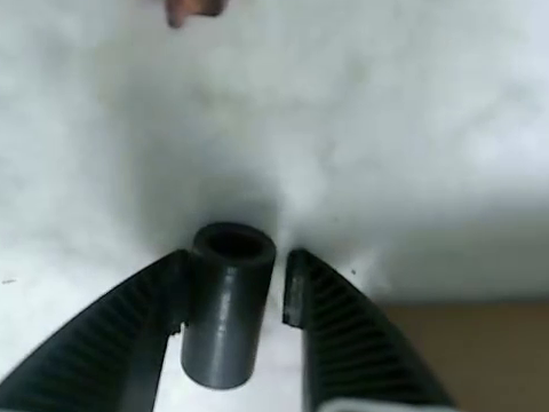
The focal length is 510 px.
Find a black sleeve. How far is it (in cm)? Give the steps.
Pixel: (231, 321)
Endpoints: (209, 387), (239, 223)
Size in pixels = √((239 − 209)² + (387 − 223)²) = 167 px
True size ≈ 4.1 cm
Distance = focal length × true size / size in pixels = 510 × 4.1 / 167 = 12.5 cm
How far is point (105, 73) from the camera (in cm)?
10.4
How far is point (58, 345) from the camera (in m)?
0.095
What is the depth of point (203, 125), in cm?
10.8
